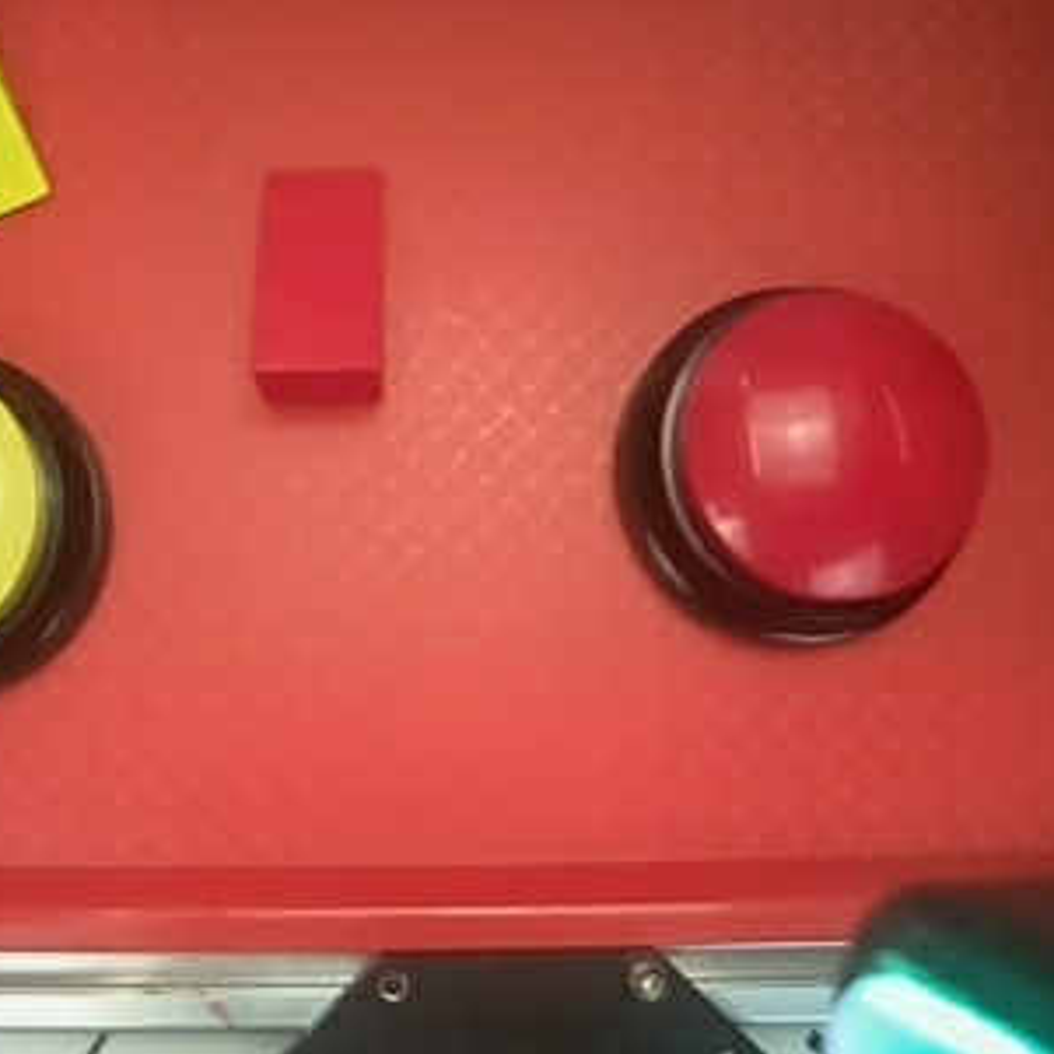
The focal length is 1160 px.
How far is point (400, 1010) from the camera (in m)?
0.27
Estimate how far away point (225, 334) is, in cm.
29.0
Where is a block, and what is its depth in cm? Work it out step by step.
Pixel: (320, 288)
Endpoints: (253, 287), (383, 287)
Apparent span = 383 - 253 = 130 px
Actual span ≈ 3.0 cm
Distance from the camera = focal length × actual span / apparent span = 1160 × 3.0 / 130 = 26.8 cm
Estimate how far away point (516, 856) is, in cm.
28.5
